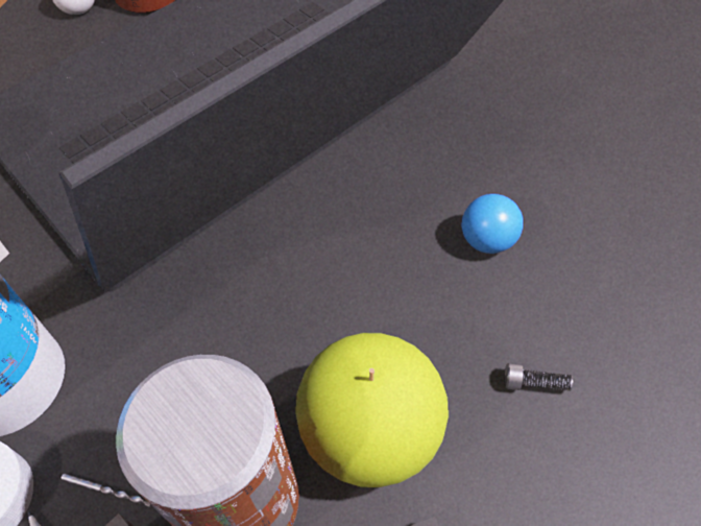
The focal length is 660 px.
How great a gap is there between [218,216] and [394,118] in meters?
0.167

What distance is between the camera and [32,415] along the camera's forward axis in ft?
1.294

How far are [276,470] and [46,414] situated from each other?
192 mm

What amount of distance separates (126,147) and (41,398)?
0.706ft

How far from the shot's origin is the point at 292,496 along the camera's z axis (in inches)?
13.31

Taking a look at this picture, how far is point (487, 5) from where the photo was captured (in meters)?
0.471

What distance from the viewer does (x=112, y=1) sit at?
2.096 feet

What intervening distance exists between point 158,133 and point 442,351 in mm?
236

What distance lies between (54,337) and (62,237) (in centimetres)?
7.6

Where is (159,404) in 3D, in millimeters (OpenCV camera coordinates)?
(-80, 59, 273)

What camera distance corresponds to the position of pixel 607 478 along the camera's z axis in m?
0.374

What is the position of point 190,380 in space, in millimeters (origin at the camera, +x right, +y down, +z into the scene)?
(-68, 50, 279)

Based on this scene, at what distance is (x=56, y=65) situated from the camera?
0.568 meters

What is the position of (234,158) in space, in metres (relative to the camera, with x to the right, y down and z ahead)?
(-0.064, -0.058, 0.364)

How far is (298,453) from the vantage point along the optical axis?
0.384 metres

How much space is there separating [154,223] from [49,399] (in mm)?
133

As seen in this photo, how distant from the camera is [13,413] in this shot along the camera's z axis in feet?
1.248

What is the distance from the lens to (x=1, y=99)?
1.788ft
